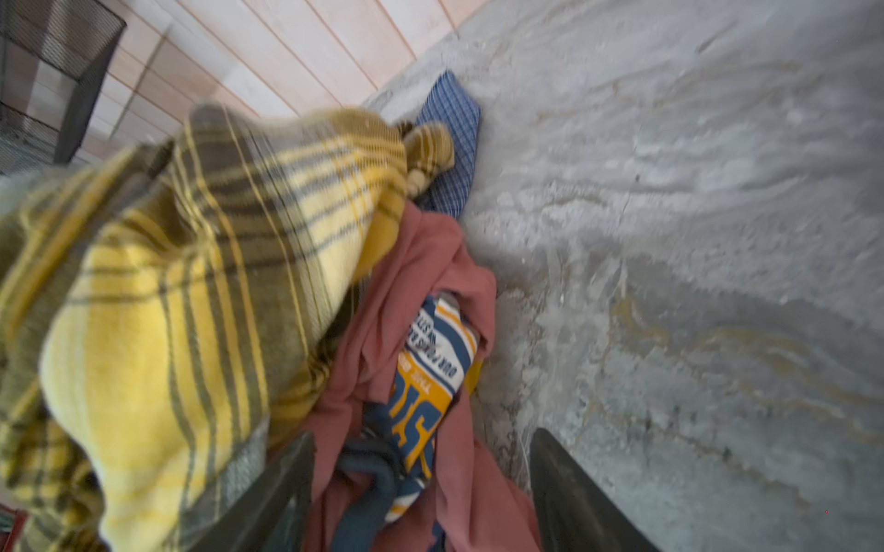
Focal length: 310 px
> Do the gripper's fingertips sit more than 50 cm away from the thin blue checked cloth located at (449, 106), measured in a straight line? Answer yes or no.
no
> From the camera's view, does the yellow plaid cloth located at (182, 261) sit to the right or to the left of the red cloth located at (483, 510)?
left
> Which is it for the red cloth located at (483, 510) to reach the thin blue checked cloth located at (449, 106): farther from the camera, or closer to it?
farther
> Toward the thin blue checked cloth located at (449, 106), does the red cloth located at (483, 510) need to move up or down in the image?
up
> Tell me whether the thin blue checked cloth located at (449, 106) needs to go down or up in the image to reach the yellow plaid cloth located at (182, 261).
down
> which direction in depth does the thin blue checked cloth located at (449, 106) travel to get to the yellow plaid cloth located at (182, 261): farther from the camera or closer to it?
closer
